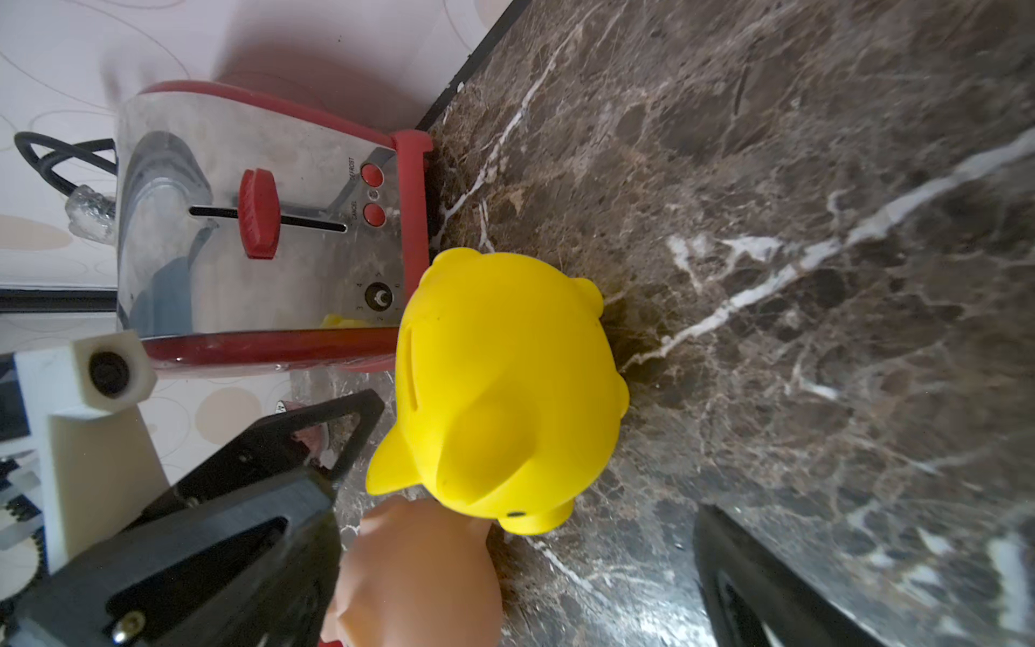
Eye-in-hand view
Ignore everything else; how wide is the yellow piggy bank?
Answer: 3.8 inches.
